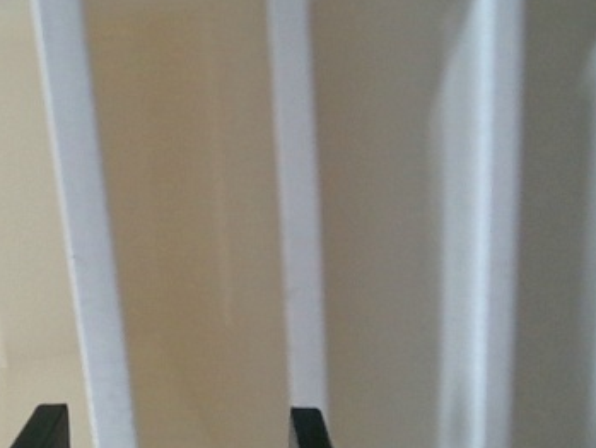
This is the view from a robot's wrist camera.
Operator: At what distance from the camera does the point at 455,209 appear?
Robot: Approx. 9.6 inches.
Operator: Give me the range from the camera to the point at 439,197.
Robot: Approx. 9.7 inches.
Operator: What is the distance between the camera and the point at 373,7?
Robot: Approx. 8.8 inches.
